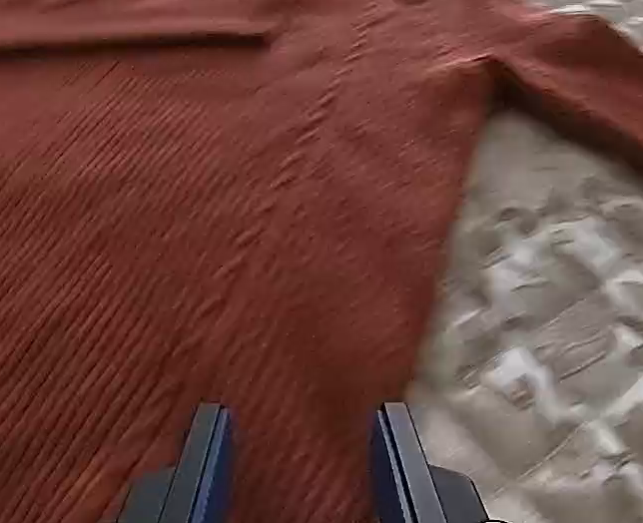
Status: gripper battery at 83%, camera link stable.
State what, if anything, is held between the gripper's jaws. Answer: The jaws are open and do not appear to be holding anything.
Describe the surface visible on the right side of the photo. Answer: It is a pale grey-beige surface with a bumpy, textured pattern.
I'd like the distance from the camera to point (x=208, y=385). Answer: The range from the camera to point (x=208, y=385) is 5.8in.
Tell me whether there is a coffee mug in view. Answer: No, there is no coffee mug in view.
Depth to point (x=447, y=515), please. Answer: From the lens, point (x=447, y=515) is about 3.2in away.
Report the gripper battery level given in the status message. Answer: 83%
